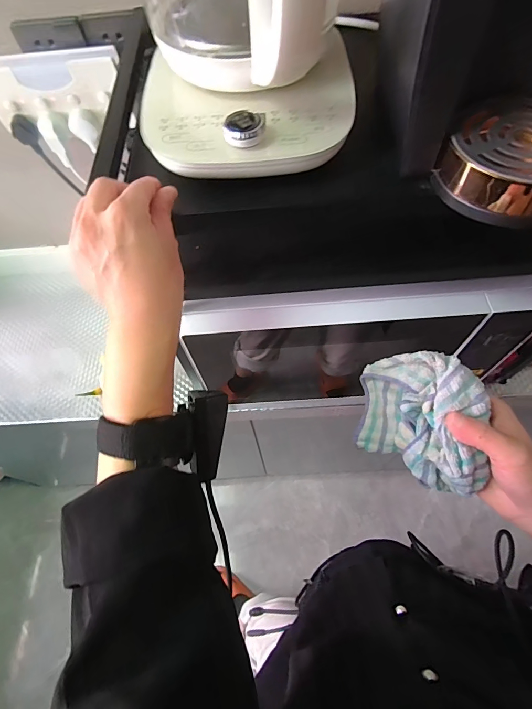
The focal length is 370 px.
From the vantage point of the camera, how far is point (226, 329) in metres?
0.442

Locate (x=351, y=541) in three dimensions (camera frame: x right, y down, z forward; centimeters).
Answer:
(28.8, 63.0, 123.1)

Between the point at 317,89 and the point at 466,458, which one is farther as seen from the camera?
the point at 317,89

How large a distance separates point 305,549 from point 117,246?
48.47 inches

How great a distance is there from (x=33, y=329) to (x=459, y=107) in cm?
77.7

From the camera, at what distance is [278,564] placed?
120.1cm

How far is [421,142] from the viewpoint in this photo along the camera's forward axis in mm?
266

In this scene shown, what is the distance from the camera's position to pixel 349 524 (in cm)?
125.3

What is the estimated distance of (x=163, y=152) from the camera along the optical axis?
0.284 meters

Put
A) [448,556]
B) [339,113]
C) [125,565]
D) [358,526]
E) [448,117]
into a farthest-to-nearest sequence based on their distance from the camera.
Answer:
1. [358,526]
2. [448,556]
3. [339,113]
4. [448,117]
5. [125,565]

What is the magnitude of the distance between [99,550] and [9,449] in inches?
67.84

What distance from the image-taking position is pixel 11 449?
159.2 centimetres

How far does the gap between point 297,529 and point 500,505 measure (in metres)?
1.068

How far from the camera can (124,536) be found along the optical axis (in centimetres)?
22.0

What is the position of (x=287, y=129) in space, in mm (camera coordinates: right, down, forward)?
(17, -174, 283)

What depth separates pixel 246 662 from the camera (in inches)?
10.49

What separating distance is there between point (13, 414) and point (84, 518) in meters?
0.550

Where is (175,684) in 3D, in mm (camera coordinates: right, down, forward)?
(-50, 184, 204)

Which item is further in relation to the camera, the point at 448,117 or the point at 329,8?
the point at 329,8

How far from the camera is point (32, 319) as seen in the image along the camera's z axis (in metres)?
0.743

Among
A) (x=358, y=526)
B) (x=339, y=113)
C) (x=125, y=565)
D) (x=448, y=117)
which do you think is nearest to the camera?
(x=125, y=565)

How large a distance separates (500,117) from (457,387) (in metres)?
0.199

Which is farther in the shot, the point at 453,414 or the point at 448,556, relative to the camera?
the point at 448,556
